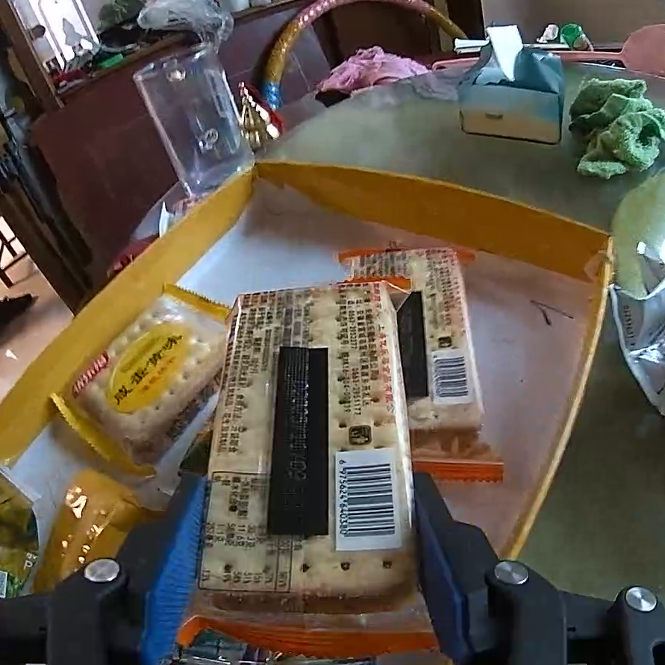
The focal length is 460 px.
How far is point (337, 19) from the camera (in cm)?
106.8
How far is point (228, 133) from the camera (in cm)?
38.9
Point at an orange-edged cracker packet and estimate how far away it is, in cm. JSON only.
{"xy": [309, 415], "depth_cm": 12.4}
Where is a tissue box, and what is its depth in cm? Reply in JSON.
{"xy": [514, 94], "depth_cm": 28.9}
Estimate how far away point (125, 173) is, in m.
1.062
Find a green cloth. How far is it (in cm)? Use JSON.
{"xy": [618, 127], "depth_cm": 25.7}
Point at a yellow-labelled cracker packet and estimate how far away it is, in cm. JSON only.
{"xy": [152, 378], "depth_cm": 21.5}
